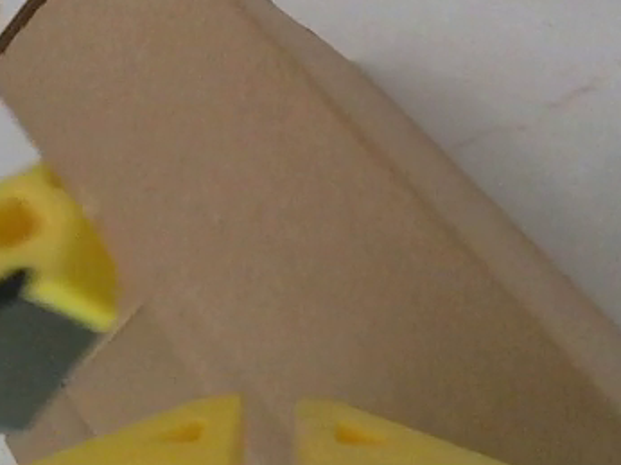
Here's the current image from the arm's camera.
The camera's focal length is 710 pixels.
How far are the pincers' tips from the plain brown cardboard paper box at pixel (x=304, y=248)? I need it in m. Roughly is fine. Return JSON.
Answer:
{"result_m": 0.03}
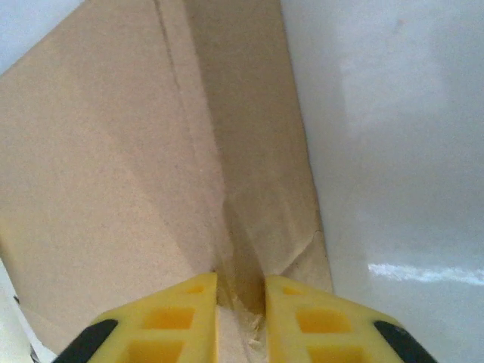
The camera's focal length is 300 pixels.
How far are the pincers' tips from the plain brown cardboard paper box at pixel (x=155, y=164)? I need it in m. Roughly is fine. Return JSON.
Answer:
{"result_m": 0.06}
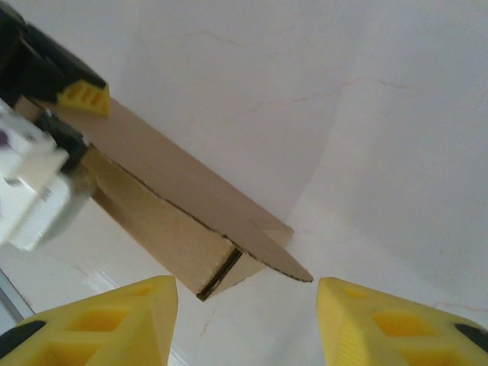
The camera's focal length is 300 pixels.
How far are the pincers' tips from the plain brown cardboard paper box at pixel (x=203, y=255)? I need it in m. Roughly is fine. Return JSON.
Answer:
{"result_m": 0.07}
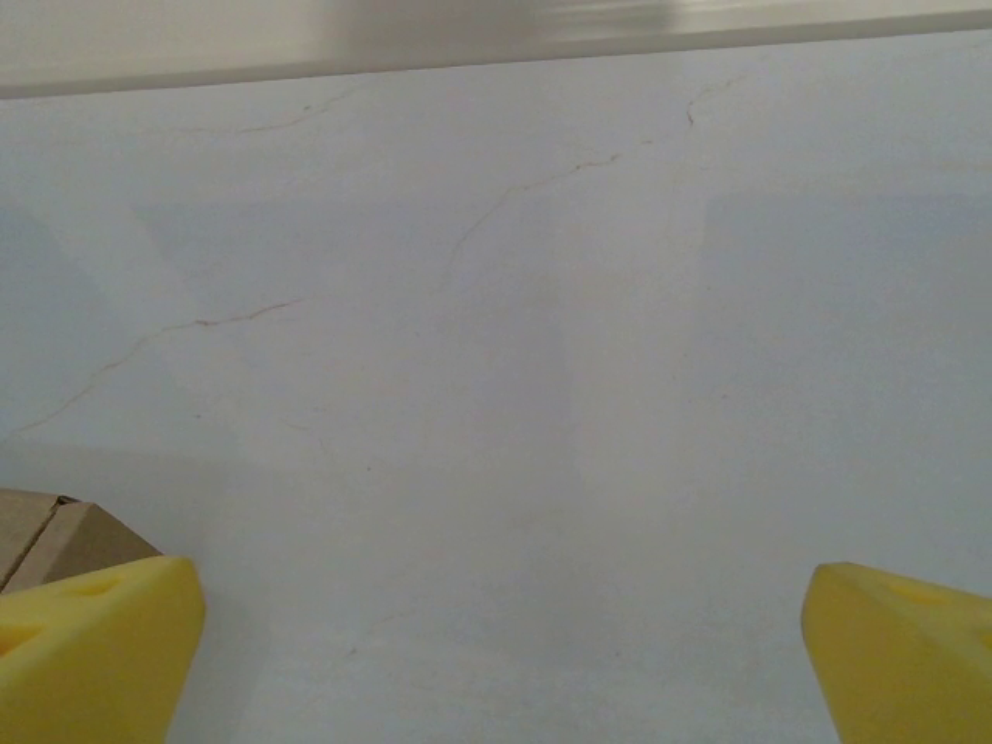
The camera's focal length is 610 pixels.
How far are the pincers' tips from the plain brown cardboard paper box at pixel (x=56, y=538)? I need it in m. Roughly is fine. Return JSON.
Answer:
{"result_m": 0.11}
